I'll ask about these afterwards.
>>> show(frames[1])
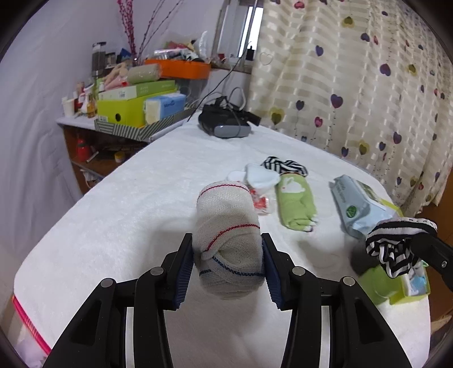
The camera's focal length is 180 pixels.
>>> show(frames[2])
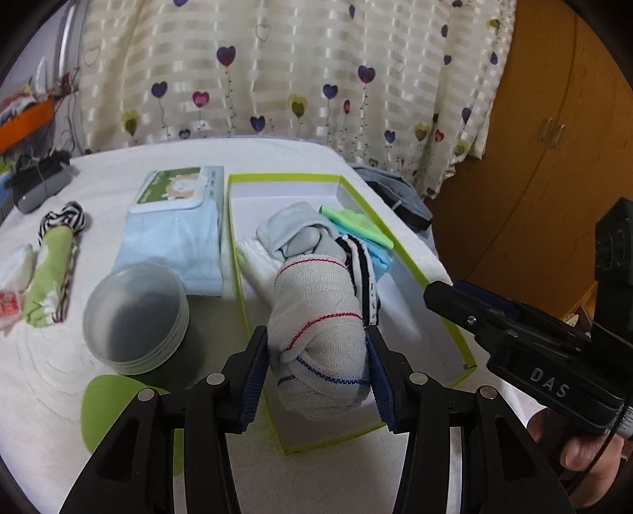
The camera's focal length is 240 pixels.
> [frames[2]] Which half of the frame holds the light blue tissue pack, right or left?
Left.
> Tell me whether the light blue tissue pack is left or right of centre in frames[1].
Right.
